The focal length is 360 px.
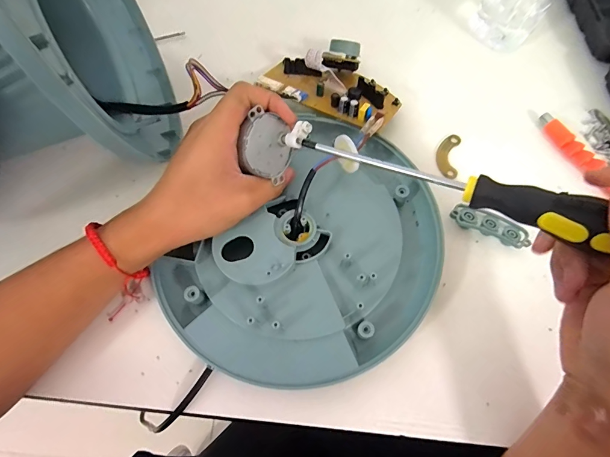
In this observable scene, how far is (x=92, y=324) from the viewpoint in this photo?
306 mm

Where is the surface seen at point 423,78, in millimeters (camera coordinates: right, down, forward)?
(132, -166, 394)

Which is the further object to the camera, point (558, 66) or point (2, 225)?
point (558, 66)

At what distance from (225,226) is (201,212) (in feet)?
0.08

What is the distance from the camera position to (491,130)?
36.6 centimetres

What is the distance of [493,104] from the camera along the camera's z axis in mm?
378

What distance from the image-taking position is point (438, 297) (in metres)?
0.31

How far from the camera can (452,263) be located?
12.61 inches

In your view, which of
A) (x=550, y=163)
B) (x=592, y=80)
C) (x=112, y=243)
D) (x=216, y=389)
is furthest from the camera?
(x=592, y=80)

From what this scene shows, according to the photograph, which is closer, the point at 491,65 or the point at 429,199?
the point at 429,199

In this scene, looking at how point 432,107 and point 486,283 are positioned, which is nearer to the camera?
point 486,283

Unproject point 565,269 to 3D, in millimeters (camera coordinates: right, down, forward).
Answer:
(160, 25, 214)

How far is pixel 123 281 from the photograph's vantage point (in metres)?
0.28

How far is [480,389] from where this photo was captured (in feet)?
0.92

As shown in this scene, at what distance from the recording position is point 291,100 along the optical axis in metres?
0.36

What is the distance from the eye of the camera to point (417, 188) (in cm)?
32.9

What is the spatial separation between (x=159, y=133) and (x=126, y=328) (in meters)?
0.19

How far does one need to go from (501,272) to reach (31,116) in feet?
1.36

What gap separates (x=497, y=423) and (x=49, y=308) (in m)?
0.33

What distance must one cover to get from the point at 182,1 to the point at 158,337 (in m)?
0.41

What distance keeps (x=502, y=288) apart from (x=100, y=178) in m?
0.39

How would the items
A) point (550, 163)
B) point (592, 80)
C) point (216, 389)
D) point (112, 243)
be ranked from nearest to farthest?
point (112, 243), point (216, 389), point (550, 163), point (592, 80)

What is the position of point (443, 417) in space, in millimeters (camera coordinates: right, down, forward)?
(107, 145, 273)
